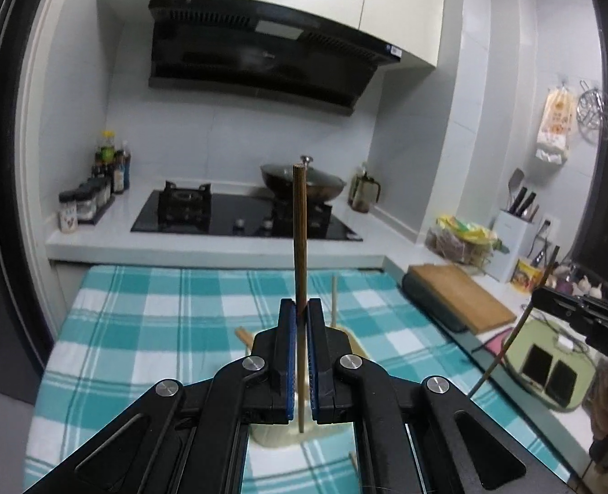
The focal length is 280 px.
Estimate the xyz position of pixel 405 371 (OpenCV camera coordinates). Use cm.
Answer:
(20.7, 25.5, 50.7)

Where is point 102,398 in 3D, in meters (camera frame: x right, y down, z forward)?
(-0.305, 0.238, 0.299)

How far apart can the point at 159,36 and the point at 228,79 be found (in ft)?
1.094

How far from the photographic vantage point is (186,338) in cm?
48.0

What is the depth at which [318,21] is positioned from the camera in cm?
68.7

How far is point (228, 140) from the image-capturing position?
3.676ft

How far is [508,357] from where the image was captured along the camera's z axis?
1.489ft

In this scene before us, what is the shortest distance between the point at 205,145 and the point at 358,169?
0.768 meters

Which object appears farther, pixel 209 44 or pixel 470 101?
pixel 470 101

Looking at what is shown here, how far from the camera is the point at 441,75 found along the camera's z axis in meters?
0.859

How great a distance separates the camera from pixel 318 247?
84.5 centimetres

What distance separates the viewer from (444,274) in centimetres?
78.5

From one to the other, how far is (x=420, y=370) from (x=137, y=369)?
1.773 feet

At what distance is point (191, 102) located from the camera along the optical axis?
38.96 inches

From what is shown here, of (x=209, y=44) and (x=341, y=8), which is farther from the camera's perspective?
(x=209, y=44)

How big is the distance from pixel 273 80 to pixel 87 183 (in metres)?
0.793
